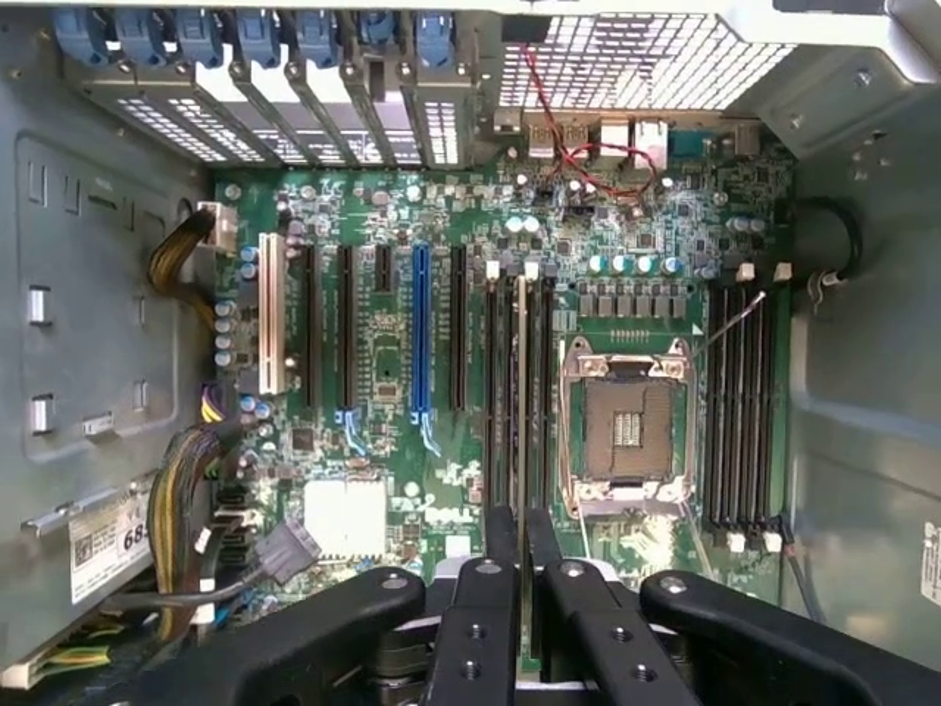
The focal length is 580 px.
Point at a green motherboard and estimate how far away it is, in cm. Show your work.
Position in the image: (360, 449)
Edges: (218, 370), (706, 367)
Apparent size = sqrt((706 - 218)^2 + (370 - 367)^2) = 488 px
Actual size ≈ 27.2 cm
Distance from the camera = focal length * actual size / apparent size = 580 * 27.2 / 488 = 32.3 cm
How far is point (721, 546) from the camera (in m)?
0.323
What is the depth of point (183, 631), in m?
0.260
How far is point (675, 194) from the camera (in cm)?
31.9
